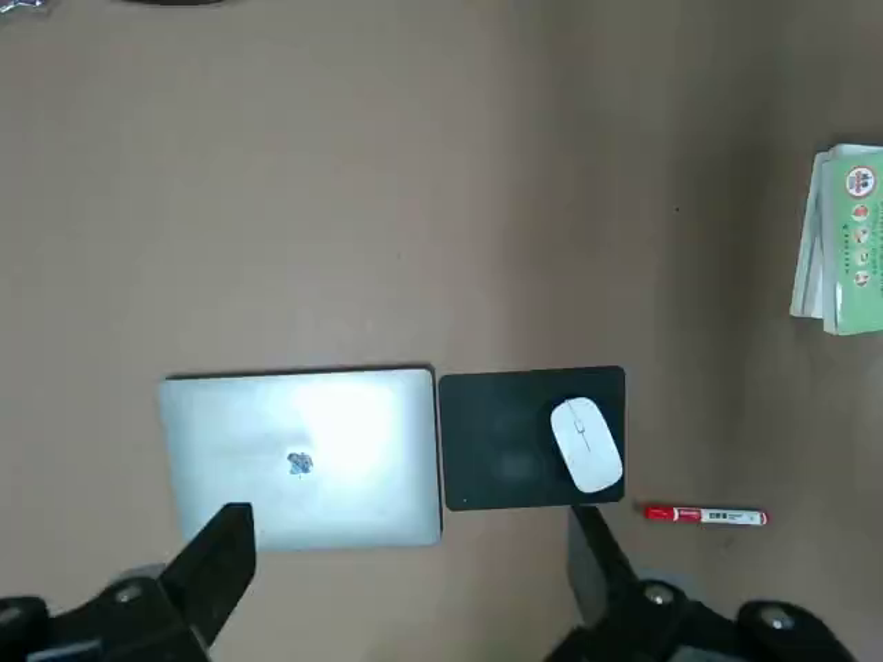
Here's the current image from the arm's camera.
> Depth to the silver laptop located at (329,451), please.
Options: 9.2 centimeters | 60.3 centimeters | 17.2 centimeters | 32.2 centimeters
60.3 centimeters
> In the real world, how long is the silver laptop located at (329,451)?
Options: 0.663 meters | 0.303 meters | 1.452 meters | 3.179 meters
0.303 meters
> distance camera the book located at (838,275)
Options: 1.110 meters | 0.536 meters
0.536 meters
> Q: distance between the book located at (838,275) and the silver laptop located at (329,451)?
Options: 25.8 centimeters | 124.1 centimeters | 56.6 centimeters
56.6 centimeters
